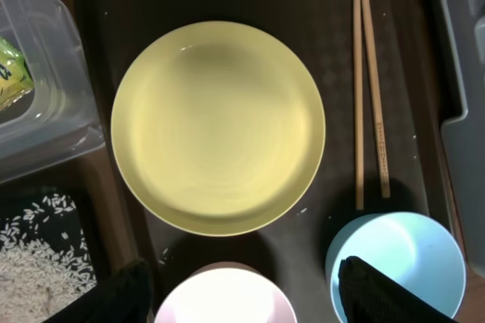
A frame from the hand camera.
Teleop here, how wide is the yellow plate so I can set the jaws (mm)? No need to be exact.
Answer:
approximately 184mm
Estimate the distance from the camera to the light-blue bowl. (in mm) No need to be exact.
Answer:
approximately 290mm
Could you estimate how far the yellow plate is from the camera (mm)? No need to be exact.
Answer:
approximately 276mm
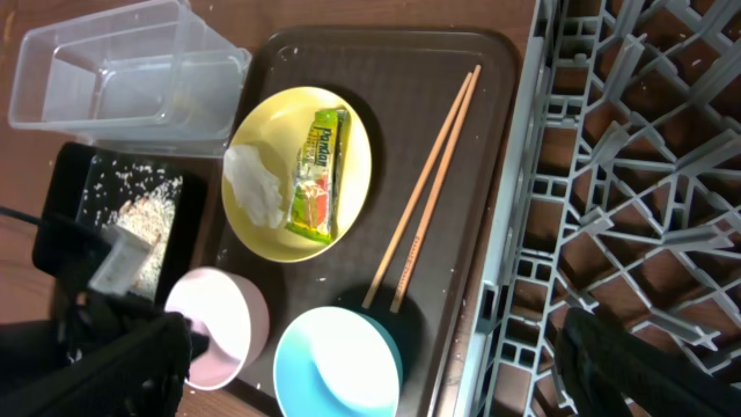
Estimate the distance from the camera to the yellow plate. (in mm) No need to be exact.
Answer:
approximately 427mm
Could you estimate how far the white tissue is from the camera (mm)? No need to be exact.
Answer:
approximately 399mm
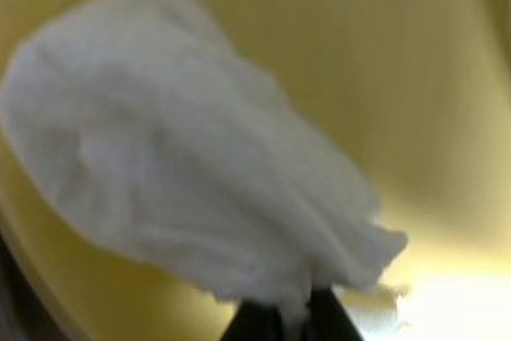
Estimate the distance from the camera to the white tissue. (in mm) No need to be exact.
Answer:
approximately 85mm
